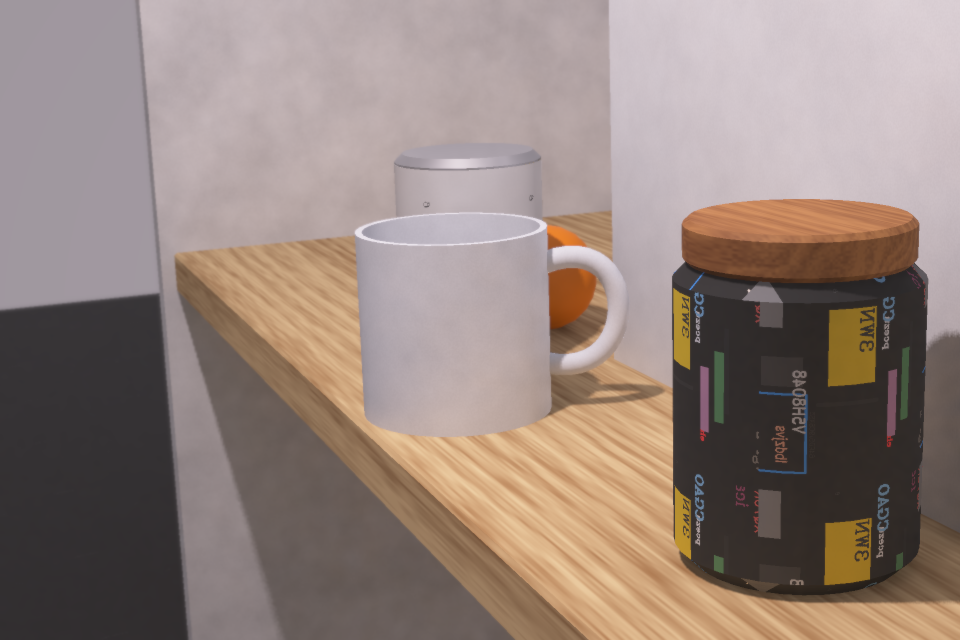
Let me know the depth of the mug @ (468, 321). I need it in millimetres. Answer: About 661 millimetres.
what is distance of the spot at pixel (223, 43) to the camera
I need it in millimetres. Answer: About 1119 millimetres.
Note to self: check how much farther the spot at pixel (618, 53) is from the camera than the spot at pixel (893, 197). I need it in millimetres. Answer: About 193 millimetres.
What is the true 3D distance from the mug @ (468, 321) to the spot at pixel (661, 364)? I need it in millimetres. Answer: About 126 millimetres.
Estimate how far from the lens the spot at pixel (915, 328) is. I need it in millimetres. Answer: About 484 millimetres.
What is the distance between the camera and the jar @ (799, 393)? I need it in millimetres. Answer: About 473 millimetres.
How far is the spot at pixel (661, 364) from where the picture was taken? I need it in millimetres. Answer: About 744 millimetres.
